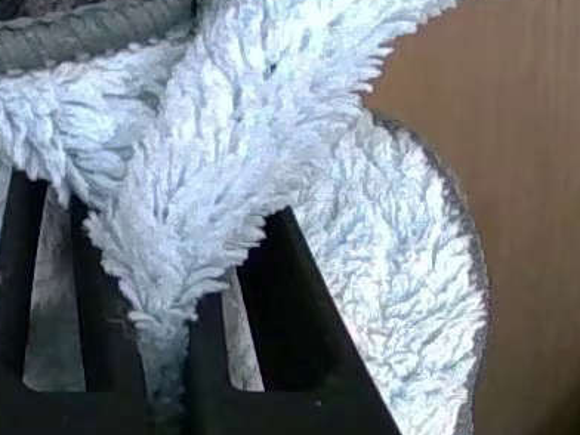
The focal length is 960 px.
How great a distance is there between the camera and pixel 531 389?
607 millimetres

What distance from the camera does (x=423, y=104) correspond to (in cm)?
51.7

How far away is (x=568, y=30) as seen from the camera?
1.701 ft

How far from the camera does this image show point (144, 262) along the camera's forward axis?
3.94 inches

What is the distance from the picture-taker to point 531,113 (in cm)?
53.2

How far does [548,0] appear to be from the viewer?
509mm

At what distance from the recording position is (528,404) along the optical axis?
611 mm

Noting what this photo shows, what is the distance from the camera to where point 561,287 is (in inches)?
22.84

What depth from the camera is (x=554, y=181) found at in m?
0.551
